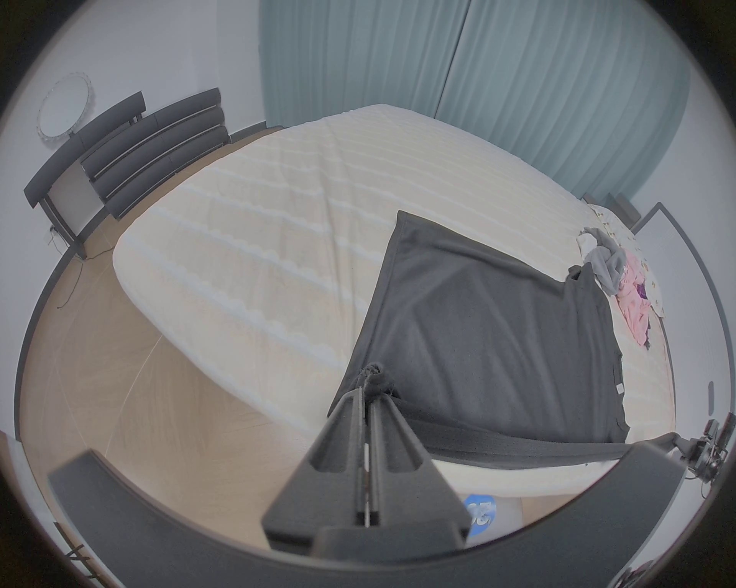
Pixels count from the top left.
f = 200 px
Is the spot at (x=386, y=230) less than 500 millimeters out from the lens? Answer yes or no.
Yes
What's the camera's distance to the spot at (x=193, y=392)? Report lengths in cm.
47 centimeters
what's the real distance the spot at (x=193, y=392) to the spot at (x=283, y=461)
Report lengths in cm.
36 centimeters
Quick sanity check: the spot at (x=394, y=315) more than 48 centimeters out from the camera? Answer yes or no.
No
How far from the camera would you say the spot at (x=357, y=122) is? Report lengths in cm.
61 centimeters
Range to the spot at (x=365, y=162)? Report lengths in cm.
41 centimeters
